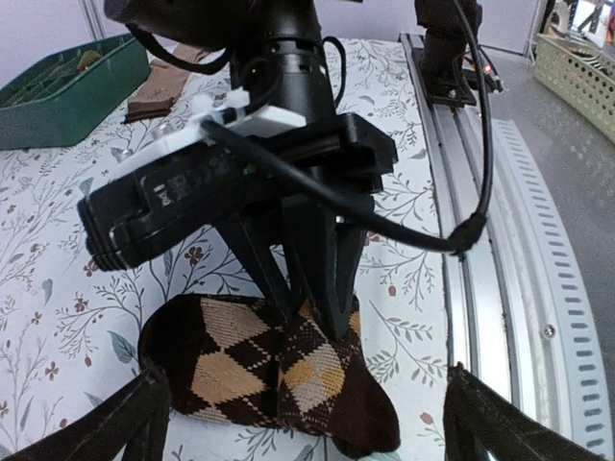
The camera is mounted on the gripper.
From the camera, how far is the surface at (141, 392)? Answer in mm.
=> ~77 mm
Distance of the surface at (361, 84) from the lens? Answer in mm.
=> ~411 mm
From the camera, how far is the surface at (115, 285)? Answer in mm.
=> ~223 mm
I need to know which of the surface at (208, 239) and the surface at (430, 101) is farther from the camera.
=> the surface at (430, 101)
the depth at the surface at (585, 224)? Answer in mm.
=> ~235 mm
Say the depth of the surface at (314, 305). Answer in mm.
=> ~150 mm
